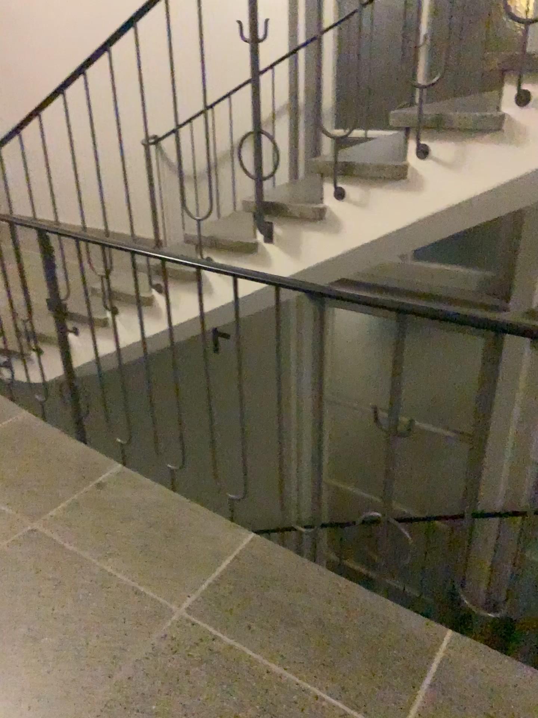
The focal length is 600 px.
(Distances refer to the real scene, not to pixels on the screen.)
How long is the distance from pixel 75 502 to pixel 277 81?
296cm

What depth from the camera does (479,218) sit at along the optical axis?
85.0 inches

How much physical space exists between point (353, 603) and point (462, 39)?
2.98 meters

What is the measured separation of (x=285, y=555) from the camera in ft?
6.27

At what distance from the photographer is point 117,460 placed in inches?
93.9

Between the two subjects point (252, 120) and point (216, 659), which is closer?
point (216, 659)

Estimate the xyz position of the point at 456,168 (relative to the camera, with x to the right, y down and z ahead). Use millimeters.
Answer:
(612, -592, 1940)

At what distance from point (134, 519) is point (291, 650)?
74cm

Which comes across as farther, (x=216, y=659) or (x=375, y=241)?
(x=375, y=241)

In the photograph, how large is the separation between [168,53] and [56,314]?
1.26 m

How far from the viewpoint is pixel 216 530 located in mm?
2023

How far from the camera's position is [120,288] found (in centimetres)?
281

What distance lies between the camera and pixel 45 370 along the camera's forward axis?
286cm

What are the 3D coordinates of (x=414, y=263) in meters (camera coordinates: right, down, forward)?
(1.03, -0.61, 4.19)

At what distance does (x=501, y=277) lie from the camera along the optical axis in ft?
12.8

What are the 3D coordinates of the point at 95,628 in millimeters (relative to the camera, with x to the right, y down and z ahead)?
(-483, 775, 1677)

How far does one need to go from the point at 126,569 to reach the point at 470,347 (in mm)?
3142

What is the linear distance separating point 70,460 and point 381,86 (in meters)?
2.76

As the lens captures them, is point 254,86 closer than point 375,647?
No

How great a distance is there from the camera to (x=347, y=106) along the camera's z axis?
11.8ft

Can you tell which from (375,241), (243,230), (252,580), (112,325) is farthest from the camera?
(243,230)

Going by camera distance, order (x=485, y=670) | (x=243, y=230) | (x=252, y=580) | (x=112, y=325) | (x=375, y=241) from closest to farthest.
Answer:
1. (x=485, y=670)
2. (x=252, y=580)
3. (x=375, y=241)
4. (x=112, y=325)
5. (x=243, y=230)

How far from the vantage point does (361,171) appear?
2084mm
